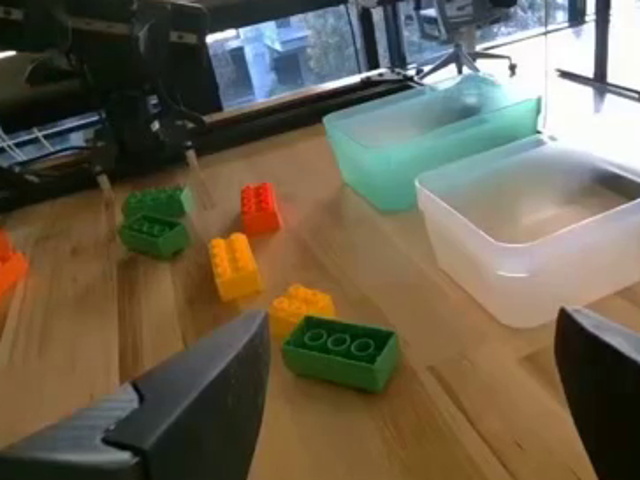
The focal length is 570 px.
you're the gripper. is the teal bin near <477, 127> less than 70 cm from your fingertips?
Answer: Yes
you're the gripper. is the green brick near <343, 354> less than 10 cm from your fingertips?
Answer: No
